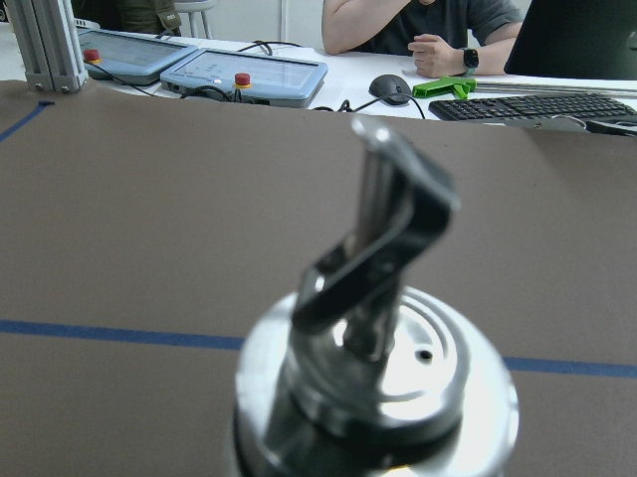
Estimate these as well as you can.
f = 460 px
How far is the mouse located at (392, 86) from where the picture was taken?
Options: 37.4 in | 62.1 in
37.4 in
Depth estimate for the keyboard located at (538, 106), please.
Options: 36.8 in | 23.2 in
36.8 in
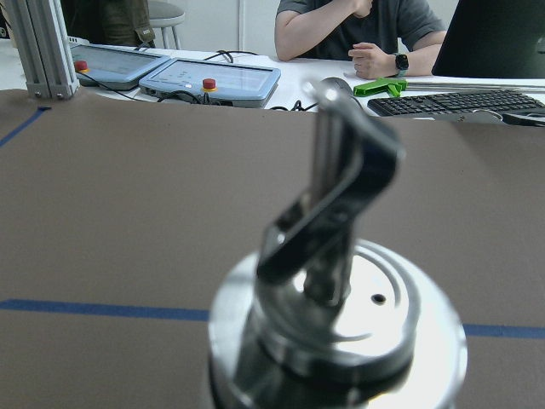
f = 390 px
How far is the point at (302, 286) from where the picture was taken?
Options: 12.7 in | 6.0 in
6.0 in
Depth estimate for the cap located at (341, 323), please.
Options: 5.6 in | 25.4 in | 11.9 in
5.6 in
